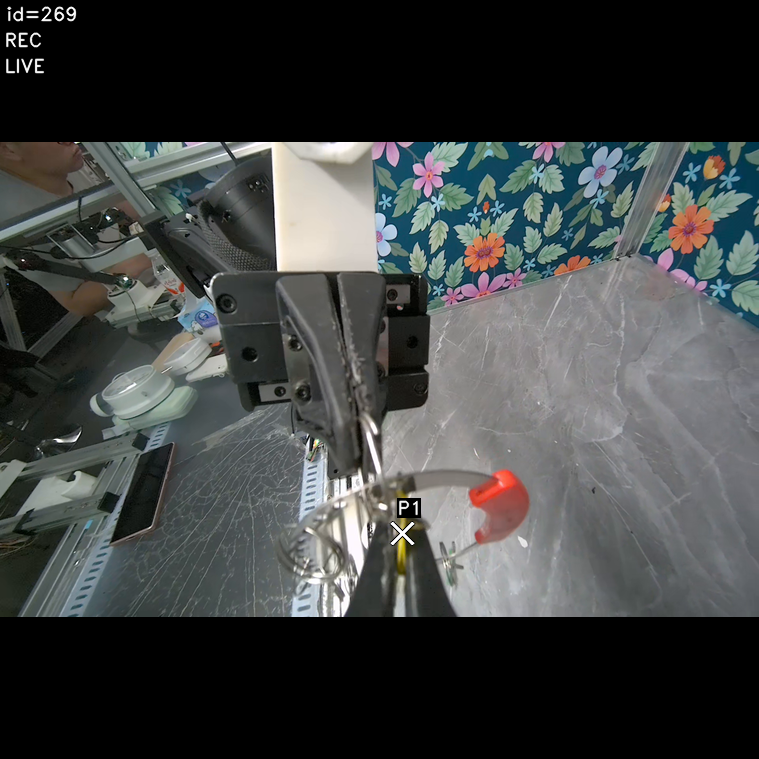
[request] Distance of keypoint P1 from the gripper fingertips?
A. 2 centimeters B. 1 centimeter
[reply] A.
